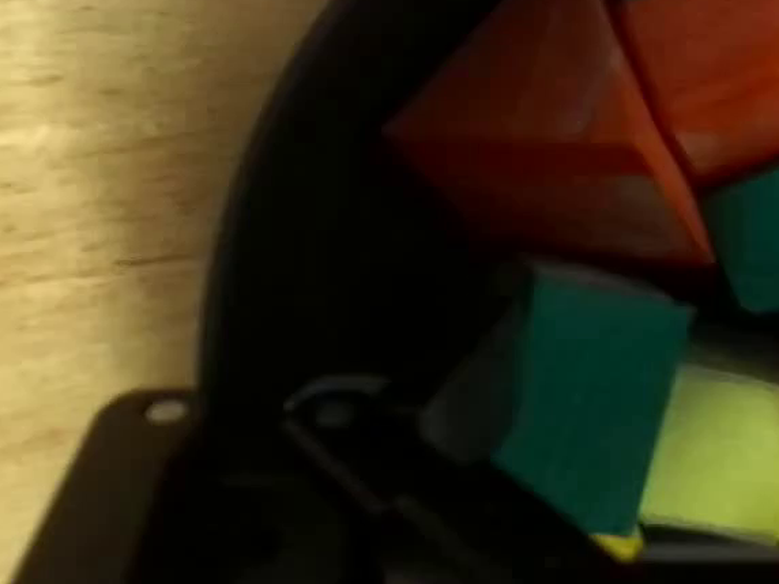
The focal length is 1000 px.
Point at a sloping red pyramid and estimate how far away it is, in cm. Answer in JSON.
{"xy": [559, 143], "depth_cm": 14.9}
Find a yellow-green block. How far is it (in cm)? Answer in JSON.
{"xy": [734, 453], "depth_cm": 16.6}
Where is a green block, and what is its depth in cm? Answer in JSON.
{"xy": [602, 406], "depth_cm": 15.1}
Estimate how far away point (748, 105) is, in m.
0.155
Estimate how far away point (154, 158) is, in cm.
18.2
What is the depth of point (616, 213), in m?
0.157
